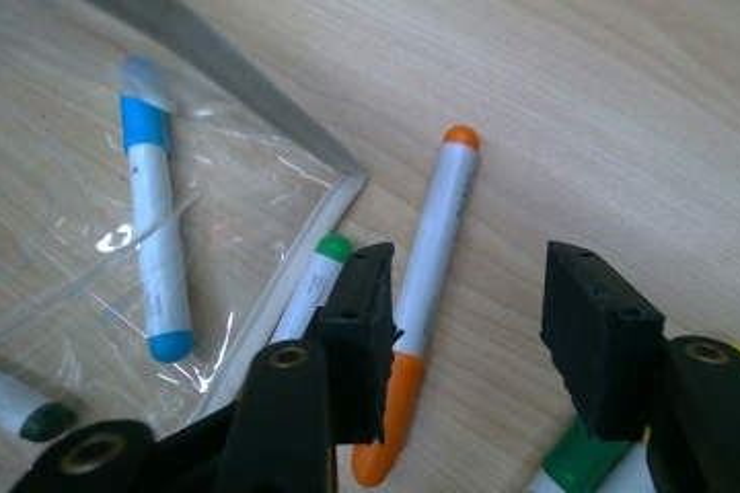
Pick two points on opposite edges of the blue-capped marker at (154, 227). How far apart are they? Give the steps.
Physical span: about 1.6 cm
Endpoints: (133, 230), (176, 225)
Span in pixels = sqrt((176 - 133)^2 + (230 - 225)^2) = 43 px
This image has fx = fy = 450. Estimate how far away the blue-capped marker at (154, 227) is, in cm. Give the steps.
Depth = focal length * physical span / span in pixels = 450 * 1.6 / 43 = 16.7 cm
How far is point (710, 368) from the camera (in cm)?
6.4
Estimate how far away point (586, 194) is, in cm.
17.5
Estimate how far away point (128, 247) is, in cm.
19.2
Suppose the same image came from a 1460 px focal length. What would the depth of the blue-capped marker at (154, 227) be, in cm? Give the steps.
Depth = focal length * physical span / span in pixels = 1460 * 1.6 / 43 = 54.3 cm
